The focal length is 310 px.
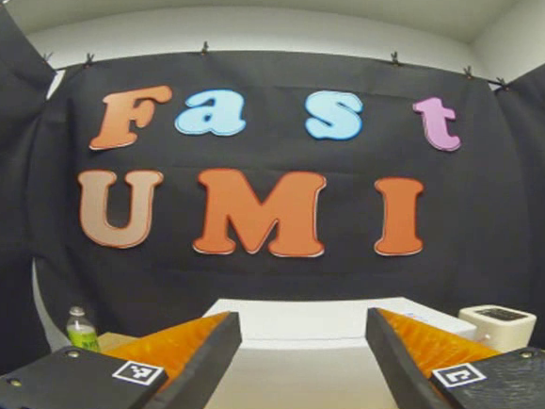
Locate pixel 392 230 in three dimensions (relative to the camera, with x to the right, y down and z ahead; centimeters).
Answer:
(39.5, 10.0, 93.7)

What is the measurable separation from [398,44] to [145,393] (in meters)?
2.472

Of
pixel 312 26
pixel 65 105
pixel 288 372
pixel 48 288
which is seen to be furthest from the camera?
pixel 312 26

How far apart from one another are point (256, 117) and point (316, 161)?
0.915 feet

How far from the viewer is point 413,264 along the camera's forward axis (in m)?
0.925

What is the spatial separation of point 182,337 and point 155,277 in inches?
32.97

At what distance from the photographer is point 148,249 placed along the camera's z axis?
890 mm

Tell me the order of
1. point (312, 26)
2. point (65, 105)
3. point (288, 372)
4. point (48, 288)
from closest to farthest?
1. point (288, 372)
2. point (48, 288)
3. point (65, 105)
4. point (312, 26)

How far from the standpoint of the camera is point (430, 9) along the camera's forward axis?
1697mm

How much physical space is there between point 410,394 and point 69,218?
3.780 ft

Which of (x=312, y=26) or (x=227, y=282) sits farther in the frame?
(x=312, y=26)

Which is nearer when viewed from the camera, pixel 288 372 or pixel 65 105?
pixel 288 372

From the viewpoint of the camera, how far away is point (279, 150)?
0.976m

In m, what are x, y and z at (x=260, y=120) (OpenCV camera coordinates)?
(-0.045, -0.332, 1.007)

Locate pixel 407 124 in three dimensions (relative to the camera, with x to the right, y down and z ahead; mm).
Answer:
(508, -341, 1021)

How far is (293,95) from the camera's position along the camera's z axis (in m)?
1.032

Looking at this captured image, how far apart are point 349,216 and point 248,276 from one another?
383mm

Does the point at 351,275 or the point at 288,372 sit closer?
the point at 288,372

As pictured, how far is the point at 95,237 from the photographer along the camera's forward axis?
2.907 ft

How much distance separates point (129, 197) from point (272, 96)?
0.642 metres

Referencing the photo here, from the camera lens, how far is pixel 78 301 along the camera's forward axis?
888 mm

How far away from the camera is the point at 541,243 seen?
0.866m

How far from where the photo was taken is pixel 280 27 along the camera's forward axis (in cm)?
178.9
